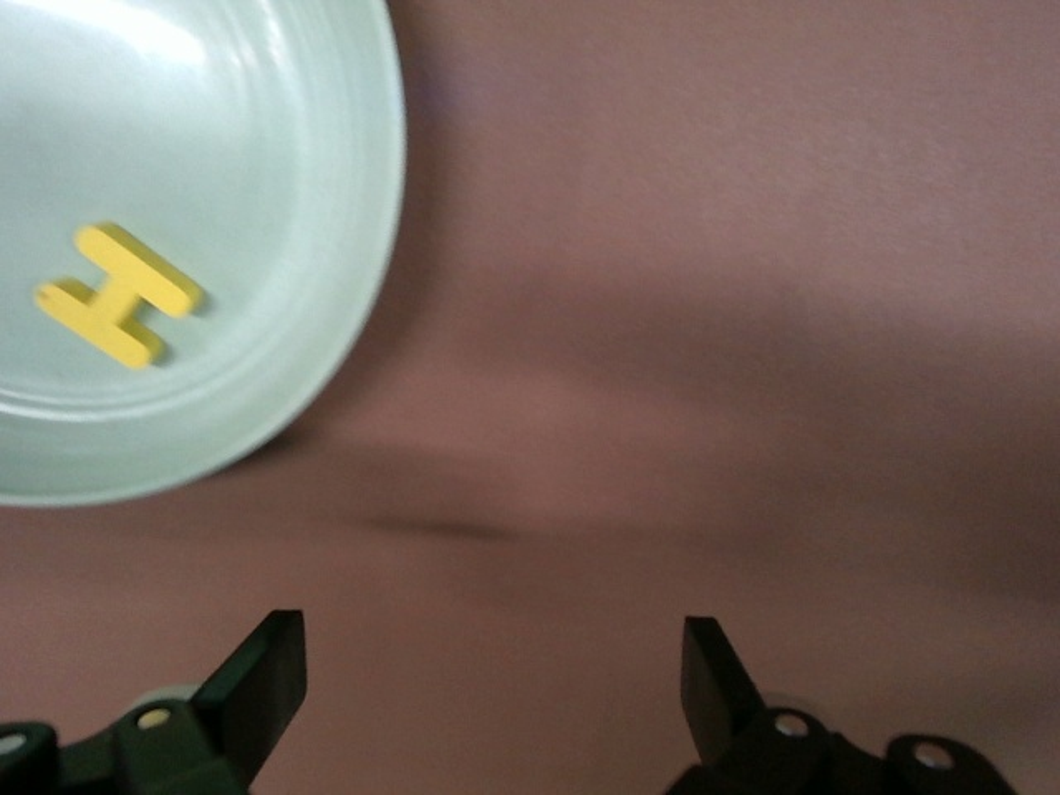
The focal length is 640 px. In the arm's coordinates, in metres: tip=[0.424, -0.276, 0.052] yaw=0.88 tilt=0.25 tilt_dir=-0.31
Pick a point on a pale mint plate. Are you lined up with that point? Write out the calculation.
Pale mint plate: pixel (356, 249)
Where the gripper would land: (488, 530)
Error right in the image ~ -0.031 m
Error up in the image ~ 0.097 m
Image right, in the arm's axes = (cos(yaw), sin(yaw)) = (cos(0.88), sin(0.88)) = (0.637, 0.771)
Image up, in the arm's axes = (-sin(yaw), cos(yaw)) = (-0.771, 0.637)
Move = error right * image right + error up * image up = -0.031 * (0.637, 0.771) + 0.097 * (-0.771, 0.637) = (-0.095, 0.038) m
Target = tip + move = (0.424, -0.276) + (-0.095, 0.038) = (0.329, -0.238) m
Distance to move = sqrt((-0.095)**2 + 0.038**2) = 0.102 m
Lined up (within 0.02 m)? 0.102 >= 0.02, so no
